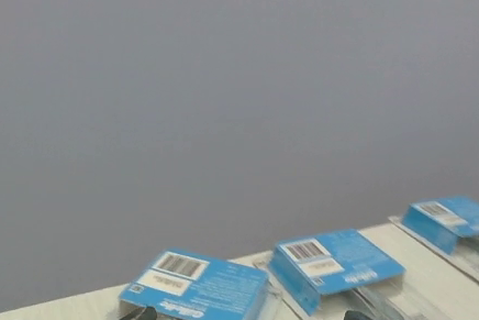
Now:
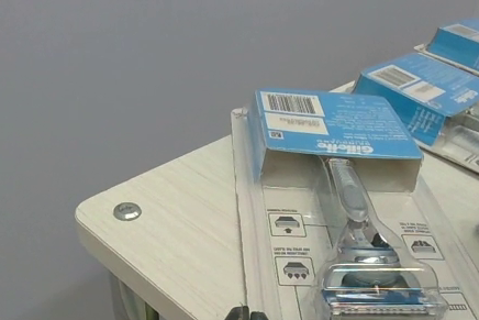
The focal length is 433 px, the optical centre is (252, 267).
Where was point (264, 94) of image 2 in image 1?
[168, 253]
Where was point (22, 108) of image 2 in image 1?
[27, 237]
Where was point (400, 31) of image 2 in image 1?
[405, 198]
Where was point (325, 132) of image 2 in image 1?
[180, 293]
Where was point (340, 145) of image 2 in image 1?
[178, 306]
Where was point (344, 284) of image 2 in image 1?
out of view
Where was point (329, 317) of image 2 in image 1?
out of view
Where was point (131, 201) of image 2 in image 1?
out of view
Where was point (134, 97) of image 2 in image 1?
[119, 236]
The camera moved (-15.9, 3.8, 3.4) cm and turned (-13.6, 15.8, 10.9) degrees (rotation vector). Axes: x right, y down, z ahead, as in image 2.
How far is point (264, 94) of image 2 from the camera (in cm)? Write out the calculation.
In image 1: (168, 253)
Lens distortion: small
With the camera's turn undone = (168, 253) rotated by (13.6, -15.8, -10.9) degrees = (16, 172)
Parallax in x = 16 - 264 = -248 px
Pixels from centre = 16 - 252 = -236 px
Depth = (focal length * move right - pixels from centre * move ahead) / parallax = (433 * (-15.9) - (-236) * 3.4) / (-248) = (-6884.7 - (-802.4)) / (-248) = -6082.3 / (-248) = 24.5 cm
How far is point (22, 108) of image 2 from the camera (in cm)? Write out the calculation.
In image 1: (27, 237)
Lens distortion: small
With the camera's turn undone = (27, 237) rotated by (13.6, -15.8, -10.9) degrees = (-182, 180)
Parallax in x = -182 - 22 = -204 px
Pixels from centre = -182 - 252 = -434 px
Depth = (focal length * move right - pixels from centre * move ahead) / parallax = (433 * (-15.9) - (-434) * 3.4) / (-204) = (-6884.7 - (-1475.6)) / (-204) = -5409.1 / (-204) = 26.5 cm
